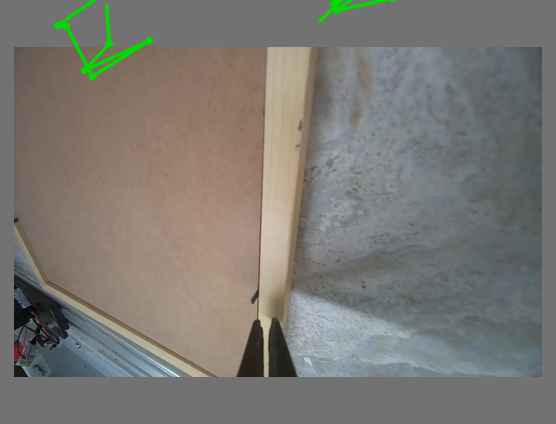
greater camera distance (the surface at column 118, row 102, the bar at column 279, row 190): surface at column 118, row 102
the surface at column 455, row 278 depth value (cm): 7.8
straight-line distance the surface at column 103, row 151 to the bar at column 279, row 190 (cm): 12.8
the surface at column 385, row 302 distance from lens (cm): 9.3
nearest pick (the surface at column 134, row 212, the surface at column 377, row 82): surface at column 377, row 82
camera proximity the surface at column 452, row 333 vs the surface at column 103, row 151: surface at column 452, row 333
